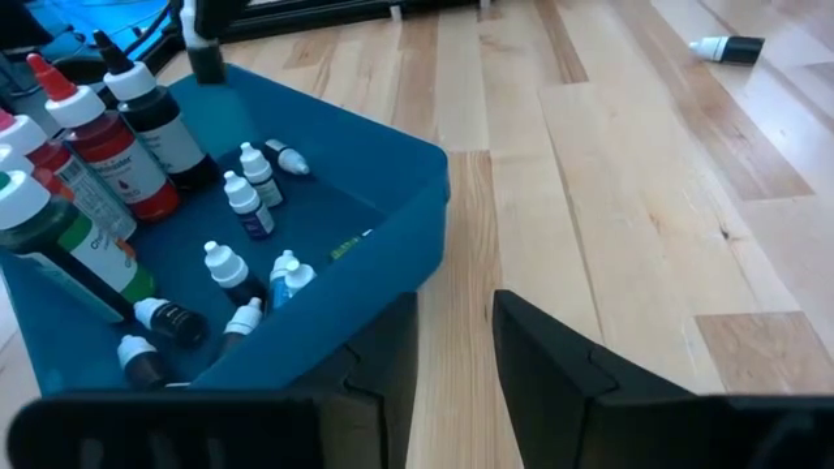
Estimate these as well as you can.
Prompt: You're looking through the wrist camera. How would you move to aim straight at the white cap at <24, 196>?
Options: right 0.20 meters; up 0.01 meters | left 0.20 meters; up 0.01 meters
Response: left 0.20 meters; up 0.01 meters

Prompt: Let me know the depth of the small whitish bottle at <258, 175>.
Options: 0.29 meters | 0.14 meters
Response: 0.29 meters

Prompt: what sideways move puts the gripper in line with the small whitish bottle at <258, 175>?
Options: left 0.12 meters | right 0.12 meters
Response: left 0.12 meters

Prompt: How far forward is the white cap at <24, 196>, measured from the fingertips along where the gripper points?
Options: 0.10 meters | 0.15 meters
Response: 0.10 meters

